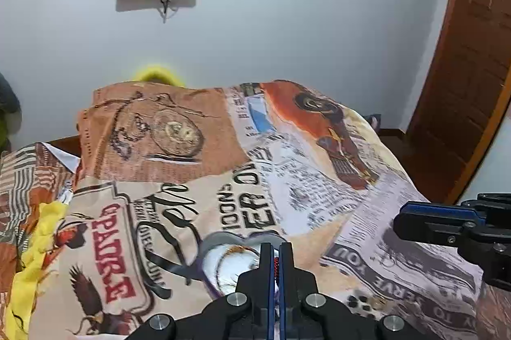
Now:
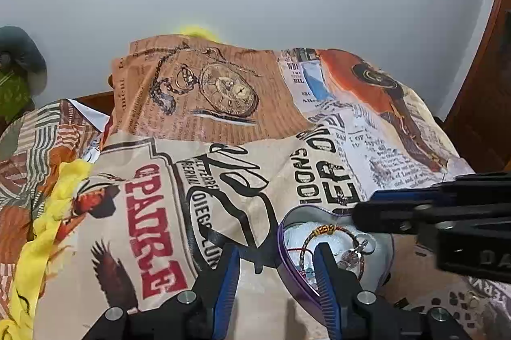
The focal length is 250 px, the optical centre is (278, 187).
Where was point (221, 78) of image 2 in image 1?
[170, 123]
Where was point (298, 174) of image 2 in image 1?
[222, 206]
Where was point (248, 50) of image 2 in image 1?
[198, 91]
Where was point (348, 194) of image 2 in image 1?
[265, 219]
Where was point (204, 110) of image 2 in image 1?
[155, 154]
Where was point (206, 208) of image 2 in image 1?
[149, 238]
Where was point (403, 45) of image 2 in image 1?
[357, 63]
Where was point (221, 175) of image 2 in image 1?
[163, 211]
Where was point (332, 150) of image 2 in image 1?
[255, 183]
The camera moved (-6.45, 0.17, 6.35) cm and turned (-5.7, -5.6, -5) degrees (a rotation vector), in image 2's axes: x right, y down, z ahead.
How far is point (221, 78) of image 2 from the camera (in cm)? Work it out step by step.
In image 1: (170, 123)
Lens distortion: too large to triangulate
Depth ~ 45.3 cm
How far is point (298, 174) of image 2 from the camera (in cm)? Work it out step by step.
In image 1: (222, 206)
Lens distortion: small
With the camera's turn undone = (222, 206) rotated by (5.7, 5.6, 5) degrees = (247, 177)
Parallax in x = 247 - 298 = -51 px
Pixels from centre = 247 - 278 = -31 px
Depth = (focal length * move right - pixels from centre * move ahead) / parallax = (250 * (-6.45) - (-31) * 6.35) / (-51) = (-1612.5 - (-196.85)) / (-51) = -1415.65 / (-51) = 27.8 cm
